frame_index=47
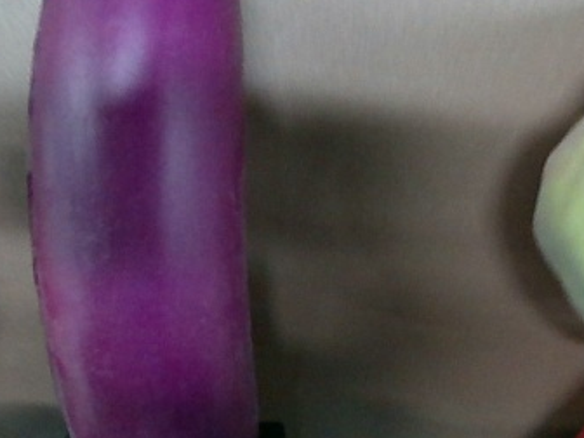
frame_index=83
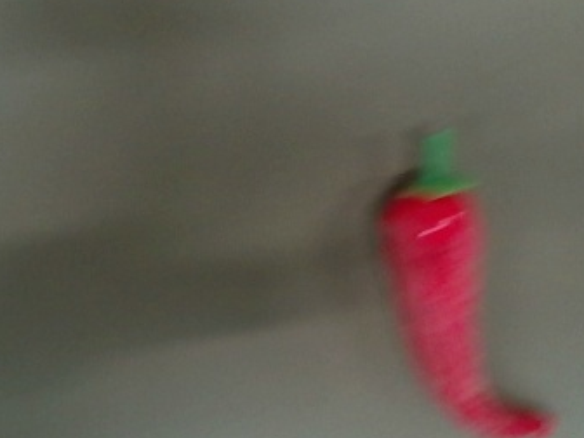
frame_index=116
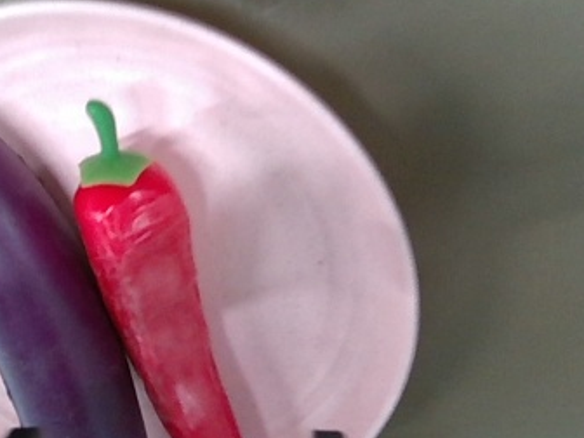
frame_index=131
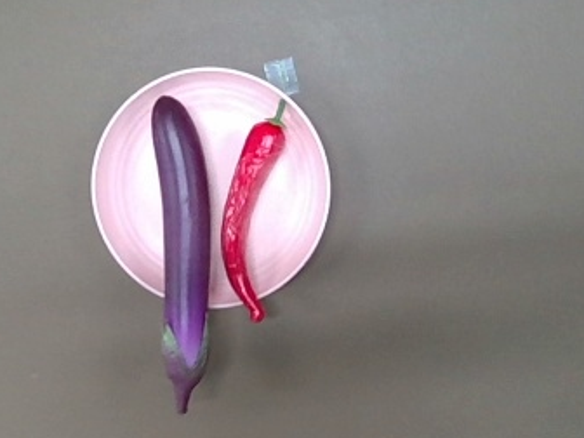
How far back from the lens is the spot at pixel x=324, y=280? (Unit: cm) around 57.9cm
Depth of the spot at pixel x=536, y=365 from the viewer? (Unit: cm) around 58.1cm
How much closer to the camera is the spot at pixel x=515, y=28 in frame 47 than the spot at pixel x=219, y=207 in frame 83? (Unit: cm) 8.4cm
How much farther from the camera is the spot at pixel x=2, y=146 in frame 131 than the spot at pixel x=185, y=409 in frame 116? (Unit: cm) 35.4cm
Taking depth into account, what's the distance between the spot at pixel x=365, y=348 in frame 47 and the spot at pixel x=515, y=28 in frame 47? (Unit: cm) around 8.3cm
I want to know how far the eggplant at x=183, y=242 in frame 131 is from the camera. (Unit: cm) around 51.9cm
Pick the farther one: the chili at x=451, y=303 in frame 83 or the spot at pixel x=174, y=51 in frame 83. the chili at x=451, y=303 in frame 83
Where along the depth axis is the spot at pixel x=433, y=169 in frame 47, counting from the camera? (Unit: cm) around 16.2cm
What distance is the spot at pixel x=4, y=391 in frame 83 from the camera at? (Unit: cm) around 24.7cm
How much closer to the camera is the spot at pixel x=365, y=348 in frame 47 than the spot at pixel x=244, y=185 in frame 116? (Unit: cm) 3.7cm
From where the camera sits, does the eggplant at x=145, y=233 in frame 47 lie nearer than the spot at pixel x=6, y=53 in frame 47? yes
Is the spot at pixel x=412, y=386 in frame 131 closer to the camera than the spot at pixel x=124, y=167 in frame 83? no
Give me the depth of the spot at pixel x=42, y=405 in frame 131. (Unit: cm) around 60.2cm
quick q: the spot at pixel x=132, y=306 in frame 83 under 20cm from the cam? no
